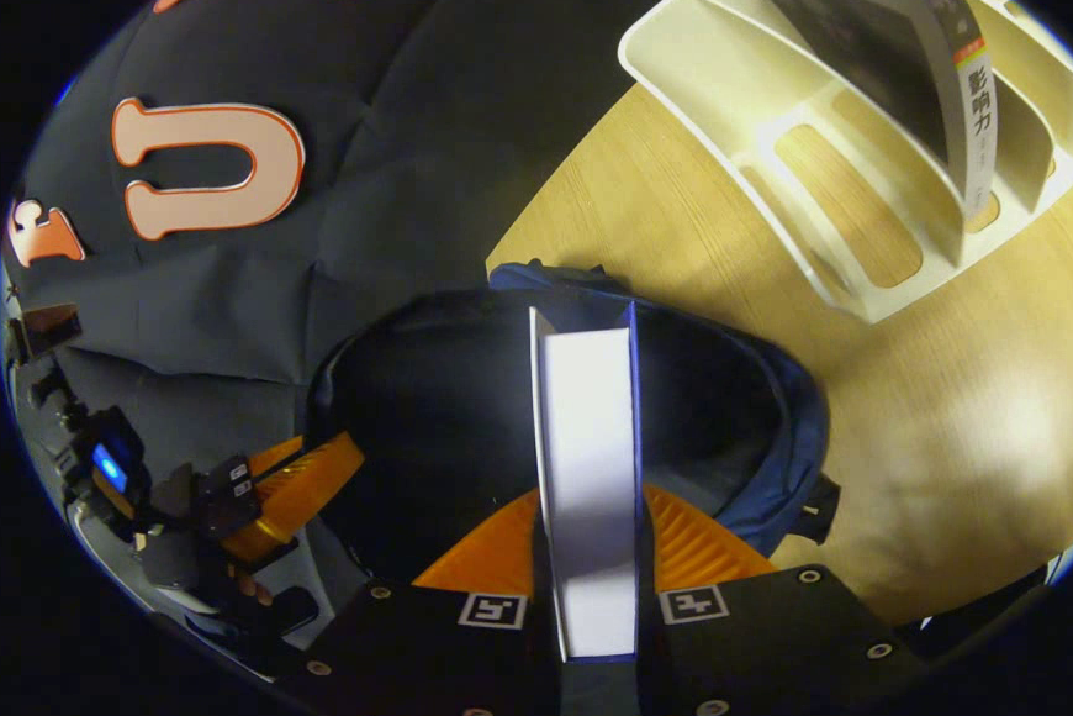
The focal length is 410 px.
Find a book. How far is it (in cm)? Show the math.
Position in the image: (581, 361)
Edge pixels: (540, 485), (639, 481)
Span in pixels = sqrt((639 - 540)^2 + (485 - 481)^2) = 99 px
Actual span: about 3.2 cm
Distance from the camera = focal length * actual span / span in pixels = 410 * 3.2 / 99 = 13.3 cm
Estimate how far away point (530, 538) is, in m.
0.109
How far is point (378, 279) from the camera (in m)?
0.697
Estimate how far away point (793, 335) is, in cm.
31.8
